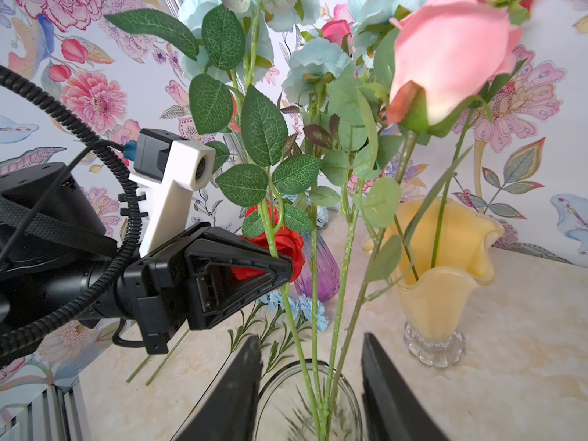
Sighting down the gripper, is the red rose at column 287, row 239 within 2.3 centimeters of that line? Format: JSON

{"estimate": false}

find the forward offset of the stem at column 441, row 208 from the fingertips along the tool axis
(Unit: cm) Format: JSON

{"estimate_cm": 23}

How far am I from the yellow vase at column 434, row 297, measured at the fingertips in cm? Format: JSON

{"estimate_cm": 23}

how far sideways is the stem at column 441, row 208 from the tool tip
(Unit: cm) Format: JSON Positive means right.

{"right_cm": 17}

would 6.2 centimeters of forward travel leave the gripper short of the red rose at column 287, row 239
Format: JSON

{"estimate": true}

